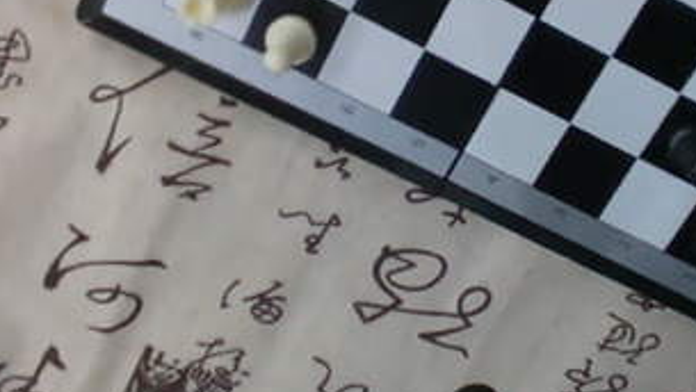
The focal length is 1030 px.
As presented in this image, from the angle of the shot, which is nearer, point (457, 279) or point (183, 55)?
point (183, 55)

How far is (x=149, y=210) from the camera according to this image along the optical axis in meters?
0.329

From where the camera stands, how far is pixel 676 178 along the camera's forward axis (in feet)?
0.936

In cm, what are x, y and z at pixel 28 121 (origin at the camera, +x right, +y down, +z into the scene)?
(-9.3, -2.2, 32.2)

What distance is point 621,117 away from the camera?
28.0 centimetres

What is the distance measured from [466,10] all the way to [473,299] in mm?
100

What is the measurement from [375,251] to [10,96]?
0.381ft

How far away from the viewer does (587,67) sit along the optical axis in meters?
0.275

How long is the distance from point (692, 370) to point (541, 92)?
0.375 ft

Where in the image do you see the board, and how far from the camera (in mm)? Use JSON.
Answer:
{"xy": [557, 92], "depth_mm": 279}

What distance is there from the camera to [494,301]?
0.327 metres

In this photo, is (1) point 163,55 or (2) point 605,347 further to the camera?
(2) point 605,347

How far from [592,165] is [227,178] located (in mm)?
110

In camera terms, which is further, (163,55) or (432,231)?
(432,231)

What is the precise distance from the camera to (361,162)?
0.310 meters

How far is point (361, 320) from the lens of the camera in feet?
1.106

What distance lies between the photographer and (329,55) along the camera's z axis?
285 millimetres

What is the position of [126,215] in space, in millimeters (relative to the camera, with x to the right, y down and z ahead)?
(-67, 6, 331)
